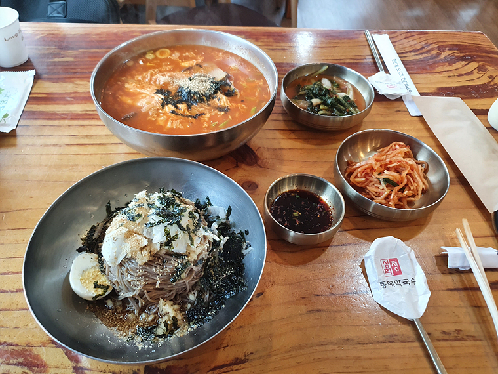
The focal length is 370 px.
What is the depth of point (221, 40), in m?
0.452
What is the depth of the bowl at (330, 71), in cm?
53.5
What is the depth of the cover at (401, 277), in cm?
37.3
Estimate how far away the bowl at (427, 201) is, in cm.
44.1
